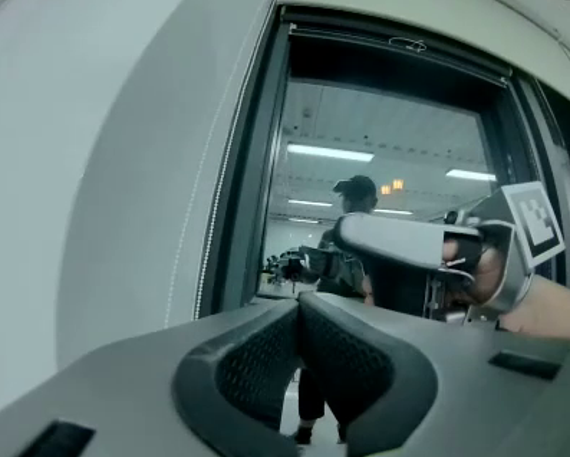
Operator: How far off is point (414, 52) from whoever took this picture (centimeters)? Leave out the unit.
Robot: 44
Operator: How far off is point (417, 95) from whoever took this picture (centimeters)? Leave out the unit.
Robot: 58
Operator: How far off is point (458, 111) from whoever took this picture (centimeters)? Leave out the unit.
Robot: 59
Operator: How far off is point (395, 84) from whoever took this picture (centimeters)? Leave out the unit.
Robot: 56
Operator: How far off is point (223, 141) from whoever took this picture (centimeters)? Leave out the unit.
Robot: 34
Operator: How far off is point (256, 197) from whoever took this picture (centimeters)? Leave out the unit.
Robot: 39
